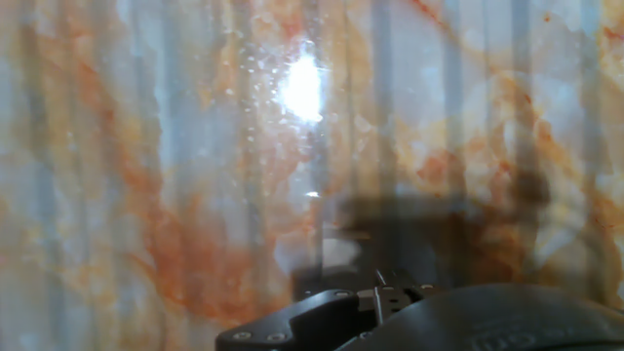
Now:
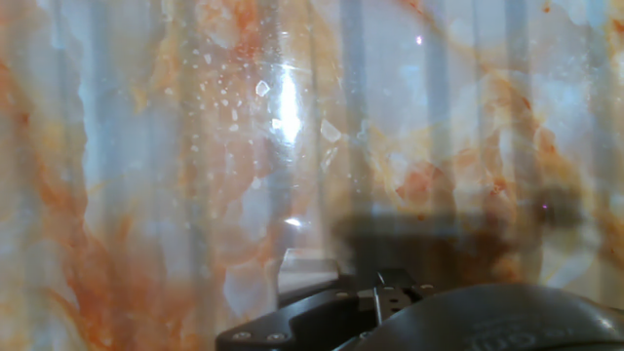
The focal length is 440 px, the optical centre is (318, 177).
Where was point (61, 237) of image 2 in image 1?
[142, 211]
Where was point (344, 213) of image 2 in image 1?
[374, 191]
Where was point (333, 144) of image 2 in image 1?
[365, 134]
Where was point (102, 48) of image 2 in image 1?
[173, 55]
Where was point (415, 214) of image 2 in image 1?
[433, 193]
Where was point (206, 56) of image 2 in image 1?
[259, 61]
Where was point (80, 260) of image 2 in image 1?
[157, 230]
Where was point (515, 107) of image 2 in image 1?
[518, 102]
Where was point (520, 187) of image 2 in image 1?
[520, 169]
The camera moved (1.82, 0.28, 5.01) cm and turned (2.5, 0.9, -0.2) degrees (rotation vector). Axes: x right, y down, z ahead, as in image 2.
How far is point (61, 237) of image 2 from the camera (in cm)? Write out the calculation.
Same point in image 1: (142, 211)
Lens distortion: small
Corrected for the turn = (142, 211) rotated by (-2.5, -0.9, 0.2) degrees = (133, 230)
Shift in x = 133 - 61 = 72 px
Pixels from centre = 133 - 318 = -185 px
Depth = (focal length × move right - pixels from centre × move ahead) / shift = (440 × 1.82 - (-185) × 5.01) / 72 = (800.8 - (-926.85)) / 72 = 1727.65 / 72 = 24.0 cm
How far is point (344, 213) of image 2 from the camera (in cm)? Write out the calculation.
Same point in image 1: (374, 191)
Lens distortion: small
Corrected for the turn = (374, 191) rotated by (-2.5, -0.9, 0.2) degrees = (367, 210)
Shift in x = 367 - 344 = 23 px
Pixels from centre = 367 - 318 = 49 px
Depth = (focal length × move right - pixels from centre × move ahead) / shift = (440 × 1.82 - 49 × 5.01) / 23 = (800.8 - 245.49) / 23 = 555.31 / 23 = 24.1 cm
